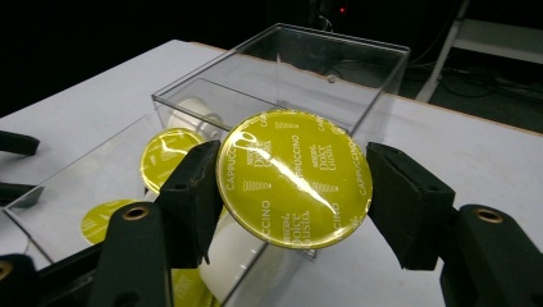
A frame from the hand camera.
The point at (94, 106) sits 16.4 inches from the camera.
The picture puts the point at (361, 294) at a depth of 8.4 inches.
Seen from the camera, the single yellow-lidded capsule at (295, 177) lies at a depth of 3.5 inches.
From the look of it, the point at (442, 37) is 63.2 inches from the camera.
